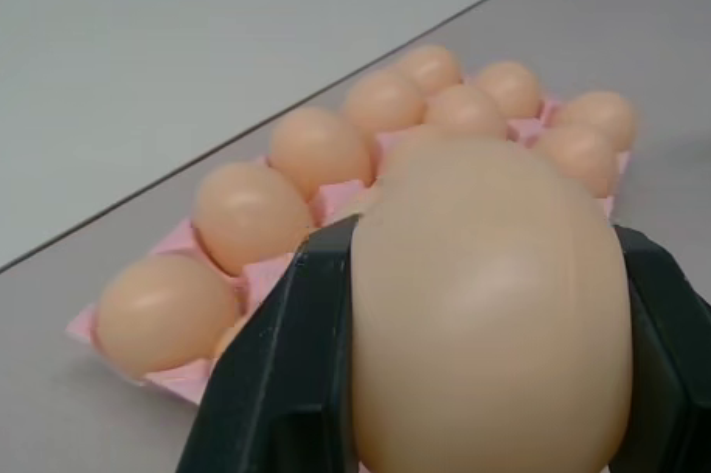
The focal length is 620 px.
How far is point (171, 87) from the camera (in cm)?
35.6
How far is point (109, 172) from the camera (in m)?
0.29
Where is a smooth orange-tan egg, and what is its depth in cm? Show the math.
Location: (317, 148)
Opposite edges: (269, 161), (363, 140)
Apparent size = √((363 − 269)² + (161 − 140)²) = 96 px
True size ≈ 3.8 cm
Depth = focal length × true size / apparent size = 620 × 3.8 / 96 = 24.5 cm
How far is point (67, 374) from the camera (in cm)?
19.9
